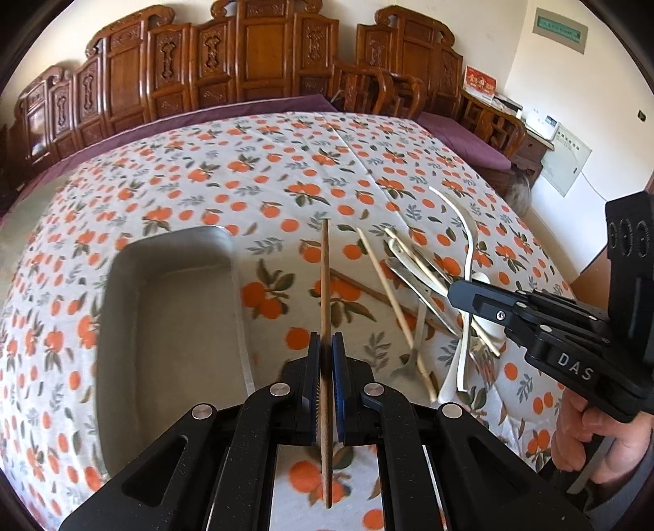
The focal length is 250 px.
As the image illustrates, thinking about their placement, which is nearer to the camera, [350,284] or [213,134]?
[350,284]

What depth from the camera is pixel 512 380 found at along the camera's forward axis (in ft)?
0.65

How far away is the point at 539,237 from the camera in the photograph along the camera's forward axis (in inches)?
49.83

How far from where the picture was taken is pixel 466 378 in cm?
19.6

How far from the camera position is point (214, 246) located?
216 mm

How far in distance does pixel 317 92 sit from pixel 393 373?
4.178ft

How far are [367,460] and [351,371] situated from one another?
0.393 feet

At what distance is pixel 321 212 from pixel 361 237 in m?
0.06

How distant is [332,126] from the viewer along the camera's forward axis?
1.628 ft

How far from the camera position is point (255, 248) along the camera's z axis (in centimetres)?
26.0

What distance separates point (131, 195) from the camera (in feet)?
0.98

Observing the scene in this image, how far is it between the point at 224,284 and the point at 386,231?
7.62 inches

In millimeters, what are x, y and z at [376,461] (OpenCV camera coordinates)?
(38, 140, 153)

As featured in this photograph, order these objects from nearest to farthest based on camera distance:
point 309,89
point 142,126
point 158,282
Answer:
point 158,282 → point 142,126 → point 309,89

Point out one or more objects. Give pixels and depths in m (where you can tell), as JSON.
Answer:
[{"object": "metal fork", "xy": [413, 347], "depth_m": 0.213}, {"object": "brown chopstick", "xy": [324, 286]}, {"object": "metal tray", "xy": [163, 326], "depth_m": 0.194}, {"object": "orange-print tablecloth", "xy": [285, 163], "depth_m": 0.370}]

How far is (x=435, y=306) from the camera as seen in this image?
0.24m

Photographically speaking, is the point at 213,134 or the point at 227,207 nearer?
the point at 227,207

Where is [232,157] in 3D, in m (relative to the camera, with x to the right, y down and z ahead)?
(-0.160, -0.206, 0.372)
